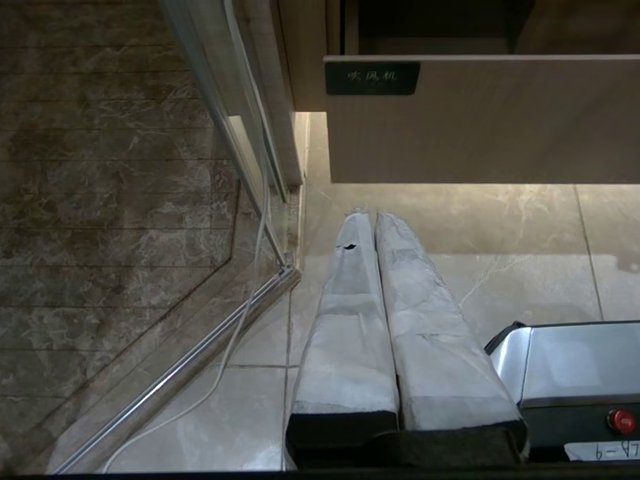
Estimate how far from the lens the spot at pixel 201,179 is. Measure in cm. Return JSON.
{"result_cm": 80.8}
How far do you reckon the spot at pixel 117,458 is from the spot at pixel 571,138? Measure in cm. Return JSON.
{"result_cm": 74.3}
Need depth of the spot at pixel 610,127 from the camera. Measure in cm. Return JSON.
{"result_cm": 44.0}
